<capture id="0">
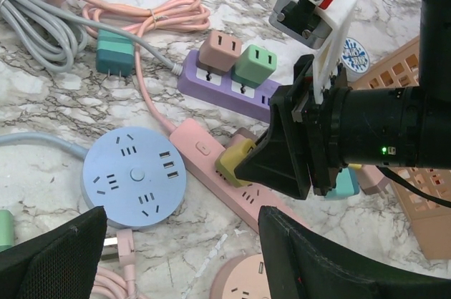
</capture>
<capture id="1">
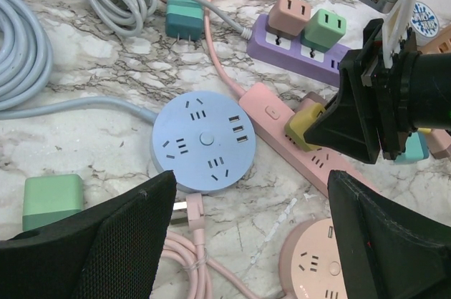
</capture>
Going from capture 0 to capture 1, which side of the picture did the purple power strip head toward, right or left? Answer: Right.
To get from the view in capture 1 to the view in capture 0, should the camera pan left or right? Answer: Right.
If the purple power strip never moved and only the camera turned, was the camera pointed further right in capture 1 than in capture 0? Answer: No.
